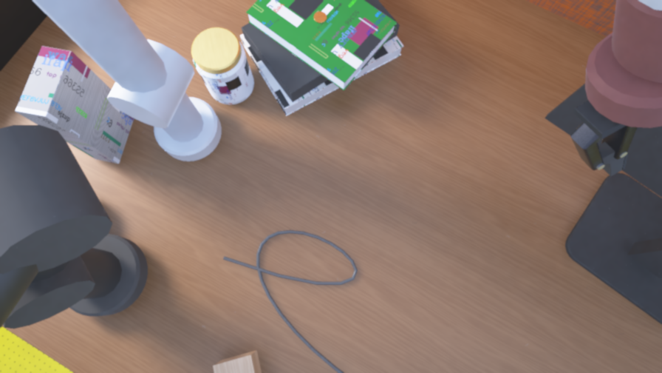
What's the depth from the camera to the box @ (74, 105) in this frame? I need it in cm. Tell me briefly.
Measured from the camera, the box @ (74, 105) is 54.4 centimeters away.
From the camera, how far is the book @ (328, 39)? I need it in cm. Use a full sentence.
By my estimate, the book @ (328, 39) is 64.2 centimeters from the camera.
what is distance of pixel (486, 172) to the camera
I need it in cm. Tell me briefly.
The range from the camera to pixel (486, 172) is 67.7 centimeters.
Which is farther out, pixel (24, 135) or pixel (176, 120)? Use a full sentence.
Between pixel (176, 120) and pixel (24, 135), the one that lies farther from the camera is pixel (176, 120).
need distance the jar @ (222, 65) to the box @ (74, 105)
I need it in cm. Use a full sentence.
The distance of the jar @ (222, 65) from the box @ (74, 105) is about 19.8 centimeters.
